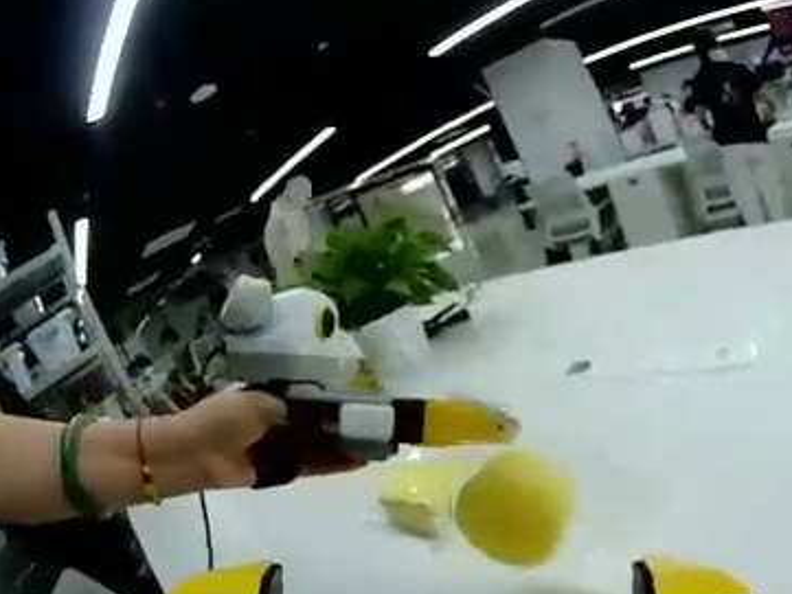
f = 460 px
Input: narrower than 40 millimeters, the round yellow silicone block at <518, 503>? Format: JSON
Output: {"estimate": false}
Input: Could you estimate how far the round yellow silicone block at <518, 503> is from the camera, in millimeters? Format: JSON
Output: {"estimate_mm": 281}
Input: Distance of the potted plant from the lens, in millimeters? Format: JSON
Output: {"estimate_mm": 896}
